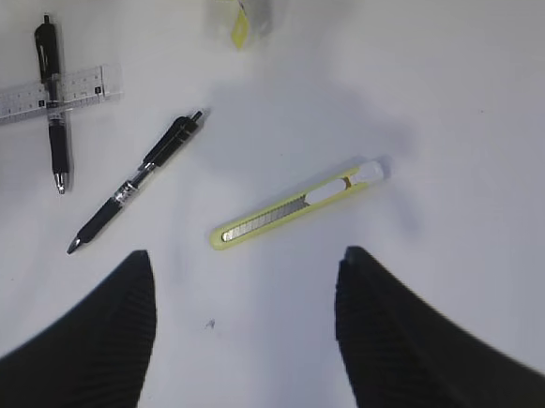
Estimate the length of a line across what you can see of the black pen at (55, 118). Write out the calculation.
True size ≈ 13.9 cm
Edges: (44, 23), (64, 192)
Apparent size = sqrt((64 - 44)^2 + (192 - 23)^2) = 170 px
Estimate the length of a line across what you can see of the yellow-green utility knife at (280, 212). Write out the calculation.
True size ≈ 12.6 cm
Edges: (211, 244), (381, 168)
Apparent size = sqrt((381 - 211)^2 + (244 - 168)^2) = 186 px
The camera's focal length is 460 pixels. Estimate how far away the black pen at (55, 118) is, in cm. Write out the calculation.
Depth = focal length * true size / apparent size = 460 * 13.9 / 170 = 37.6 cm
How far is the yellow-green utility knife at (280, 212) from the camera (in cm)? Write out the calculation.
Depth = focal length * true size / apparent size = 460 * 12.6 / 186 = 31.2 cm
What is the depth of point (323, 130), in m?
0.318
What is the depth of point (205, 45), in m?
0.348
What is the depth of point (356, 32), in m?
0.319
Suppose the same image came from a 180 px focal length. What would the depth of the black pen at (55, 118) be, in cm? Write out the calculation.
Depth = focal length * true size / apparent size = 180 * 13.9 / 170 = 14.7 cm
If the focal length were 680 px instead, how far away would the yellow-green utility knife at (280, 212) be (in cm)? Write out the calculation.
Depth = focal length * true size / apparent size = 680 * 12.6 / 186 = 46.1 cm
